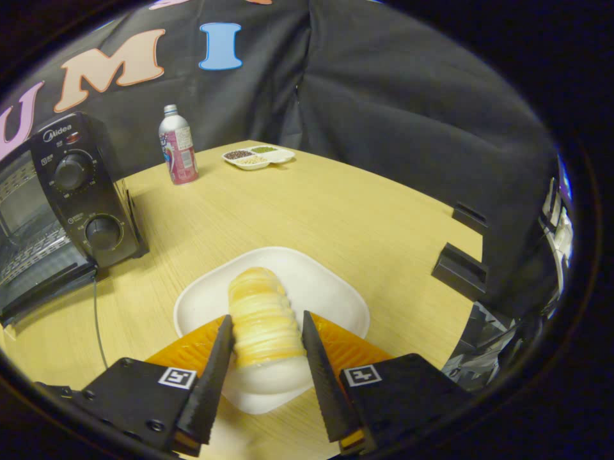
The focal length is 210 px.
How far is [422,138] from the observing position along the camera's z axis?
0.611 m

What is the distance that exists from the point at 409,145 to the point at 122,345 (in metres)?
0.919

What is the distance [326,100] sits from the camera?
2.354 feet

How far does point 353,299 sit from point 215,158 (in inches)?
21.07

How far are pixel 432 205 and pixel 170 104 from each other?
73.4 cm

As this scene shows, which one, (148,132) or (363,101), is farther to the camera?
(363,101)

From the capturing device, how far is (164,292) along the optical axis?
16.1 centimetres

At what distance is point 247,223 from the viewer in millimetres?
262

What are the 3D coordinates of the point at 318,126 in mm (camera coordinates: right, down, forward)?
(69, -523, 819)

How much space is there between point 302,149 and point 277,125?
18.0 cm

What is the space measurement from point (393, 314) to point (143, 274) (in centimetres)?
26.2

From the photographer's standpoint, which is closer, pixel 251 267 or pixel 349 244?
pixel 251 267

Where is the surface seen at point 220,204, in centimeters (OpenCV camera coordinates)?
(-13.1, -4.7, 30.0)

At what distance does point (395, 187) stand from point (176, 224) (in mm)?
399

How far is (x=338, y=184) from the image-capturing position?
0.377m

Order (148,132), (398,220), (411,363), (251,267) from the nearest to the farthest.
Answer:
(411,363)
(251,267)
(398,220)
(148,132)

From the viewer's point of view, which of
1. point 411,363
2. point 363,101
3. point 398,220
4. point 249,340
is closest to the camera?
point 411,363

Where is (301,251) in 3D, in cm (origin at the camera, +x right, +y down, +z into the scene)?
(-0.6, 2.7, 22.7)

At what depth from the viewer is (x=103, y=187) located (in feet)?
0.383

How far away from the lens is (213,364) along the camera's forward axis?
2.80 inches

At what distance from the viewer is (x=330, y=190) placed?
1.156ft

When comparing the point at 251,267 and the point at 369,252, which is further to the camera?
the point at 369,252

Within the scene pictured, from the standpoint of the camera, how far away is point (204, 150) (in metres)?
0.596
